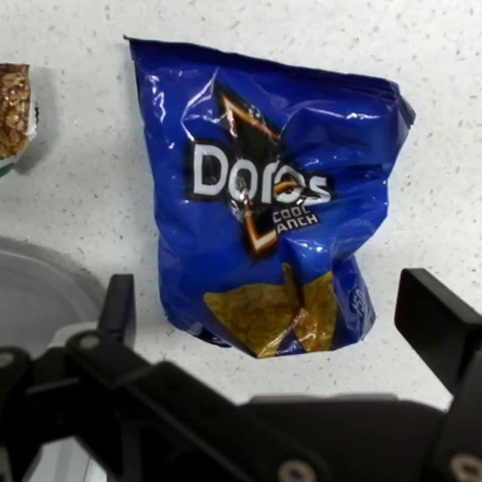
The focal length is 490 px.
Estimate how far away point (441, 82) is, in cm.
21.4
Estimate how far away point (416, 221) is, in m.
0.241
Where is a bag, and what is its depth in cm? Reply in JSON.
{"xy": [275, 138], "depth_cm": 18.4}
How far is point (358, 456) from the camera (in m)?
0.080
